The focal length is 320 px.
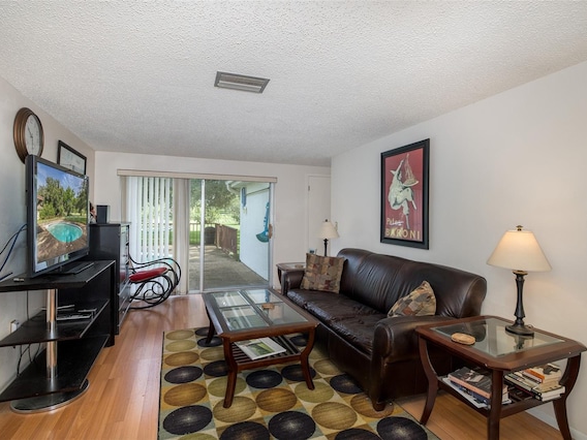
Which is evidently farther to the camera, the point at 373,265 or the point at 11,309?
the point at 373,265

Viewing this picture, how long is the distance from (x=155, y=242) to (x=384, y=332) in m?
4.16

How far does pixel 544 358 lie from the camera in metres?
1.67

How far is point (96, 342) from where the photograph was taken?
9.69ft

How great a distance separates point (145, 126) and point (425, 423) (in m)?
3.58

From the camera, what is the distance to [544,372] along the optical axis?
183 centimetres

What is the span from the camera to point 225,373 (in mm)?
2662

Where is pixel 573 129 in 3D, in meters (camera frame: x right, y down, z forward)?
(1.73, -0.56, 1.97)

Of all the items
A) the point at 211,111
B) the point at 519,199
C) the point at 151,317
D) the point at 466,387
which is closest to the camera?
the point at 466,387

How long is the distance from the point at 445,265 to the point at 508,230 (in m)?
0.75

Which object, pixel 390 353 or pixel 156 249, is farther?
pixel 156 249

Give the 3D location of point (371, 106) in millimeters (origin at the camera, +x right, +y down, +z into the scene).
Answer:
(670, -972, 2751)

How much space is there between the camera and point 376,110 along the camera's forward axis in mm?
2829

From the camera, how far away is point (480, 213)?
2583mm

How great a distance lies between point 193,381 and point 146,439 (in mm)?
646

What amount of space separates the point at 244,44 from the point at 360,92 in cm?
103

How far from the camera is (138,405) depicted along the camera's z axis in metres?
2.21

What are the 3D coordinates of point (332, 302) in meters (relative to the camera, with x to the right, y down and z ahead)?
(0.39, 0.83, 3.26)

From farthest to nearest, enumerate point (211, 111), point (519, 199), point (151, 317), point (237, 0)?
1. point (151, 317)
2. point (211, 111)
3. point (519, 199)
4. point (237, 0)

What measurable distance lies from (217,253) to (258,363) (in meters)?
3.37

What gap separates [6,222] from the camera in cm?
228

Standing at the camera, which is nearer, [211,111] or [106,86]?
[106,86]

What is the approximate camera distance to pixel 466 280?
7.96ft
